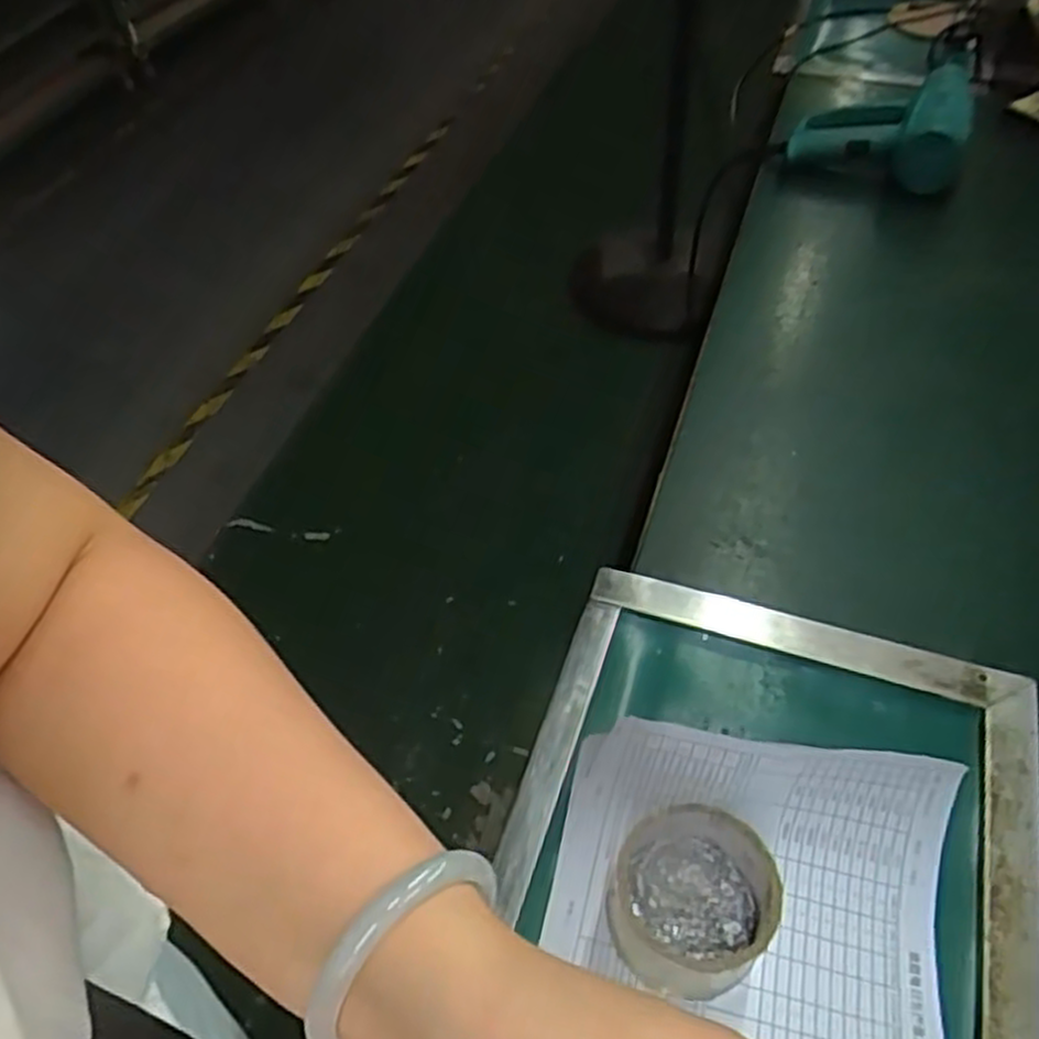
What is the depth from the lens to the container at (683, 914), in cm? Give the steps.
Opposite edges: (694, 803), (694, 1001)
Physical size across the line of sight ≈ 10.7 cm
Apparent size = 1001 - 803 = 198 px
Focal length ≈ 830 px
Distance from the camera = focal length * physical size / apparent size = 830 * 10.7 / 198 = 44.9 cm
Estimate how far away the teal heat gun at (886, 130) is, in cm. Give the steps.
Opposite edges: (788, 163), (973, 90)
Physical size across the line of sight ≈ 23.3 cm
Apparent size = sqrt((973 - 788)^2 + (163 - 90)^2) = 199 px
Distance from the camera = focal length * physical size / apparent size = 830 * 23.3 / 199 = 97.2 cm
